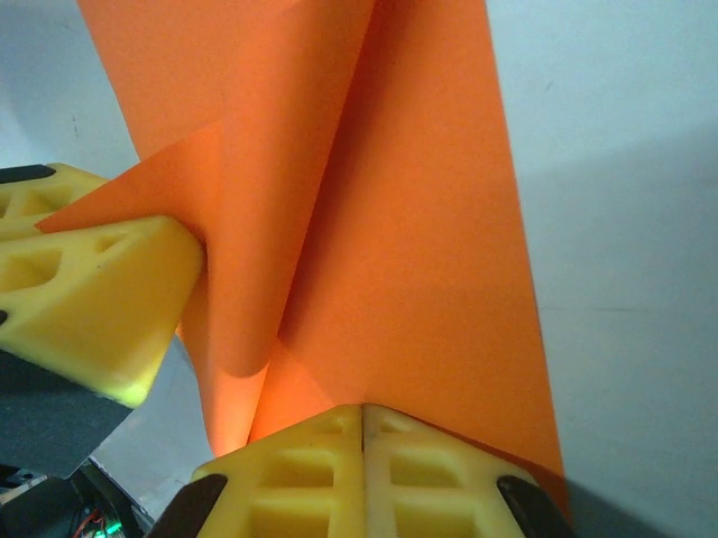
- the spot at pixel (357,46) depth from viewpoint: 2.4 inches
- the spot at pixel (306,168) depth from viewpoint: 2.8 inches
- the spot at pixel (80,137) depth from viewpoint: 5.8 inches
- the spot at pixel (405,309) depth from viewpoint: 3.0 inches
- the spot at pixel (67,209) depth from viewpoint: 3.6 inches
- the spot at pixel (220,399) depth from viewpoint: 4.4 inches
